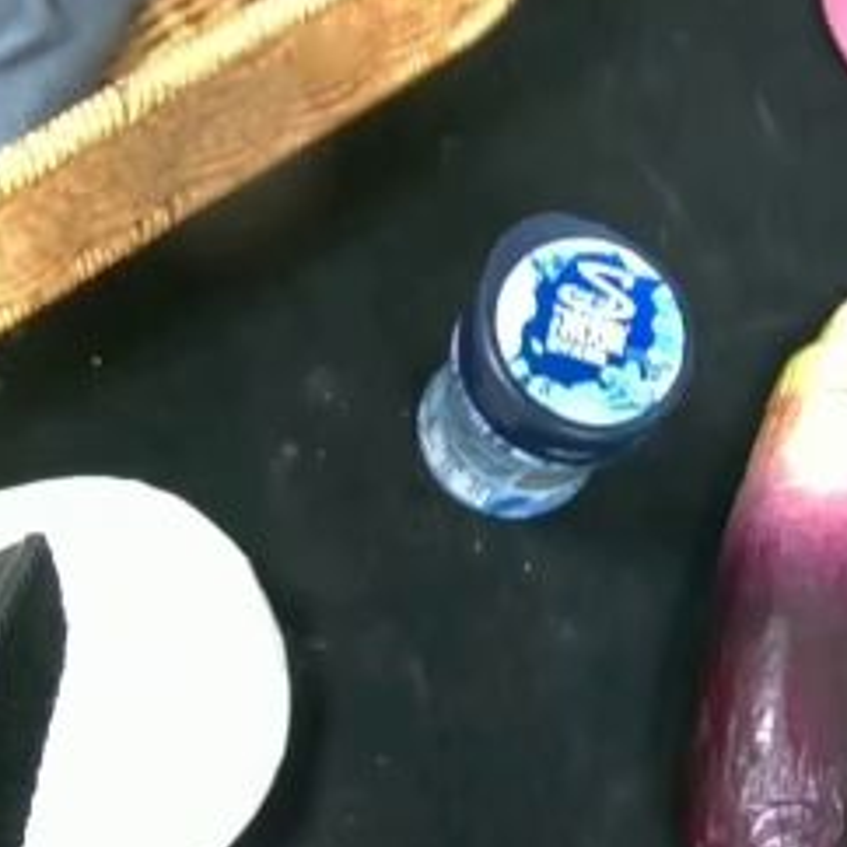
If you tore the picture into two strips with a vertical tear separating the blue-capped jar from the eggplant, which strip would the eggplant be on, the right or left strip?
Right.
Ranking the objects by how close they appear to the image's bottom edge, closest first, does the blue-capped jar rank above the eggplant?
No.
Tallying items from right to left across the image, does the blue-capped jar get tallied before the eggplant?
No.
